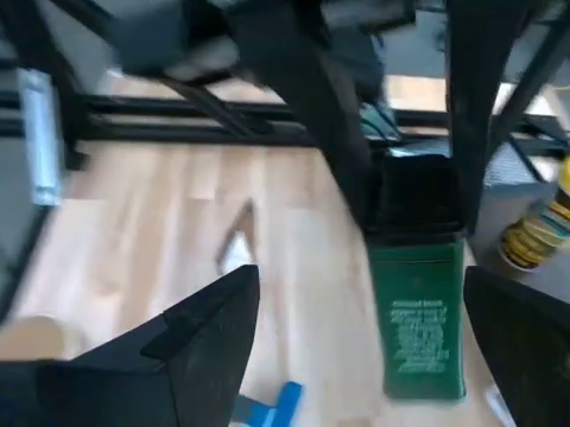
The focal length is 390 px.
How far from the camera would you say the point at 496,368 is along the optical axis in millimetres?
84

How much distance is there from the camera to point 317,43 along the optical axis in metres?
0.118

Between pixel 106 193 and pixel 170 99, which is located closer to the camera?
pixel 106 193

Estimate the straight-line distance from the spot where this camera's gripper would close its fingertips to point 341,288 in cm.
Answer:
34.6

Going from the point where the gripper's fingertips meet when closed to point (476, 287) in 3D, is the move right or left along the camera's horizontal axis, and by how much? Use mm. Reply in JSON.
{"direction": "right", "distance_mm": 26}

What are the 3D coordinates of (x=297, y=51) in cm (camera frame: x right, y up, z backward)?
(0.4, 4.8, -11.3)

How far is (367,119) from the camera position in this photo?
561 millimetres

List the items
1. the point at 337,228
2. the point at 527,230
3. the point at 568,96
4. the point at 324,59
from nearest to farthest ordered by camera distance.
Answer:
the point at 324,59 < the point at 527,230 < the point at 337,228 < the point at 568,96

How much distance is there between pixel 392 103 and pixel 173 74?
56.2cm

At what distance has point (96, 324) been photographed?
0.412 metres

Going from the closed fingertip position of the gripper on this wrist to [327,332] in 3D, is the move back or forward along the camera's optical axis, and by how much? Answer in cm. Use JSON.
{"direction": "forward", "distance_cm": 30.6}

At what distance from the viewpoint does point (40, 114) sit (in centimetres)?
47.8

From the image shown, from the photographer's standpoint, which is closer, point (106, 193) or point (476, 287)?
point (476, 287)

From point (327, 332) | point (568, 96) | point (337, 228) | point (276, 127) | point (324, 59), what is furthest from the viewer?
point (568, 96)

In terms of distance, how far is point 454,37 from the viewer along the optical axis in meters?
0.101

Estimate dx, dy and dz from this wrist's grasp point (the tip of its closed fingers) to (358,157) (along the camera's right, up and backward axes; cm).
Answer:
(0.2, 3.8, -2.4)

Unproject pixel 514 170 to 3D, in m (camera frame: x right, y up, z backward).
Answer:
(0.289, 0.055, -0.453)

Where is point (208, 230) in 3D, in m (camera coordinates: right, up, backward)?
(-0.091, -0.021, -0.482)

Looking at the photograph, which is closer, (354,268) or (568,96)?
(354,268)

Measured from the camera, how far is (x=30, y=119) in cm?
47.9

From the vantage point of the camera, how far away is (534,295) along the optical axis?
78 millimetres

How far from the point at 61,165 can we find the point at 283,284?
12.57 inches

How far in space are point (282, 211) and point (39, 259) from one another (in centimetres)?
27.5

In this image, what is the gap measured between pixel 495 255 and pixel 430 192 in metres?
0.269

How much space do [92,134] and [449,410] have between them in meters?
0.553

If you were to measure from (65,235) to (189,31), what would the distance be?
421 mm

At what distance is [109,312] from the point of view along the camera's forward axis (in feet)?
1.378
